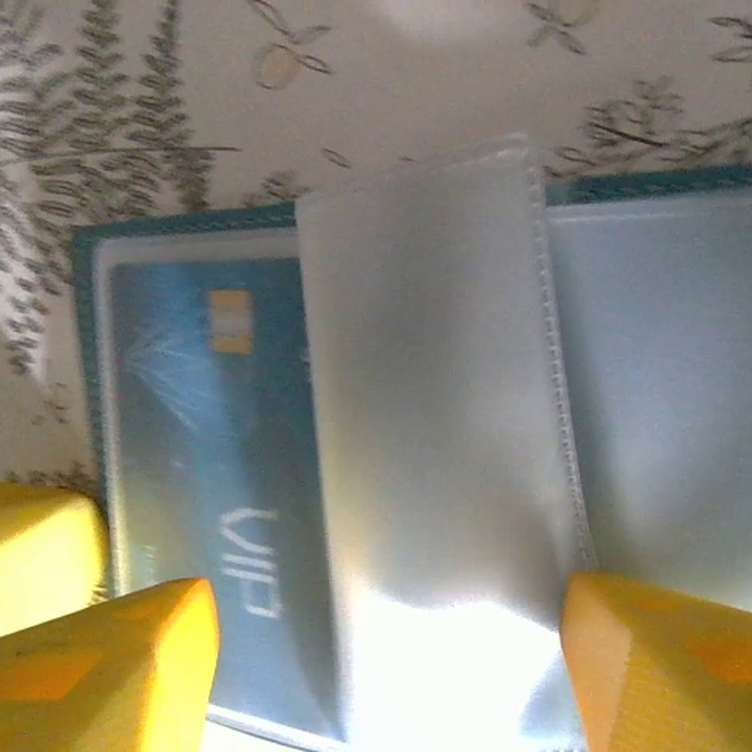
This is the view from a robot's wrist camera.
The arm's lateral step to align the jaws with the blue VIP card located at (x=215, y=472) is three centimetres to the left.
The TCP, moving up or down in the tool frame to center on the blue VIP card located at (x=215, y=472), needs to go one centimetre up.
